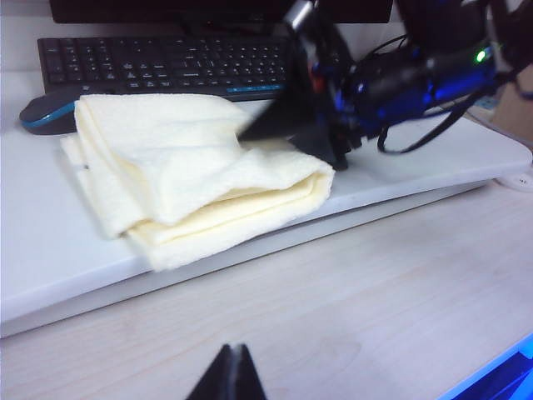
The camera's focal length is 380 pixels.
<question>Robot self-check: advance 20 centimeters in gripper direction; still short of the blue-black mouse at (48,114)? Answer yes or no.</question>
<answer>Yes.</answer>
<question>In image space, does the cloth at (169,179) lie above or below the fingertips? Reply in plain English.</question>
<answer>In the picture, the cloth at (169,179) is above the fingertips.</answer>
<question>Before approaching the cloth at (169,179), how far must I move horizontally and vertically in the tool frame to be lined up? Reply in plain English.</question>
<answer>It's 6.6 centimeters left and 3.6 centimeters down.</answer>
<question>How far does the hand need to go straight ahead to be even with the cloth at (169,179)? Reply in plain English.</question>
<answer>Still 17.4 centimeters.</answer>
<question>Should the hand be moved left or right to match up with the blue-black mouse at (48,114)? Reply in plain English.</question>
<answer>I'd say left.</answer>
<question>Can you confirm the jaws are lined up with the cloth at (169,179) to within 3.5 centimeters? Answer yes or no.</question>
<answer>No.</answer>
